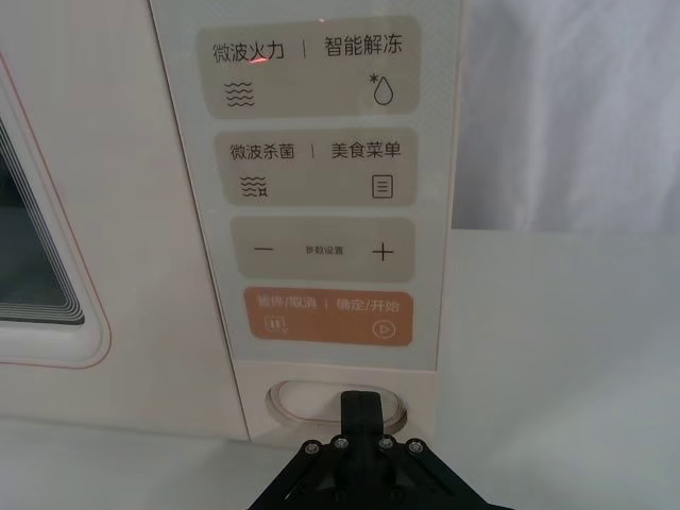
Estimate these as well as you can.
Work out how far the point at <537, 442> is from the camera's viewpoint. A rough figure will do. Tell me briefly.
That's 20cm.
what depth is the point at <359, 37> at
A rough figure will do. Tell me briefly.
The point at <359, 37> sits about 10cm away.
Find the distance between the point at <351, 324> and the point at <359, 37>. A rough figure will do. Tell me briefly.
That's roughly 9cm.
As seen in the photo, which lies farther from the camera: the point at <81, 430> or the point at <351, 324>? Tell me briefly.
Farther: the point at <81, 430>
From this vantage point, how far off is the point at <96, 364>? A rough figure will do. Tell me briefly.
Approximately 18cm.
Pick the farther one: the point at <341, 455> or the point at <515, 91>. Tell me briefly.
The point at <515, 91> is further.
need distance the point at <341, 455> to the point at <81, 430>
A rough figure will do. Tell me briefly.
I get 16cm.
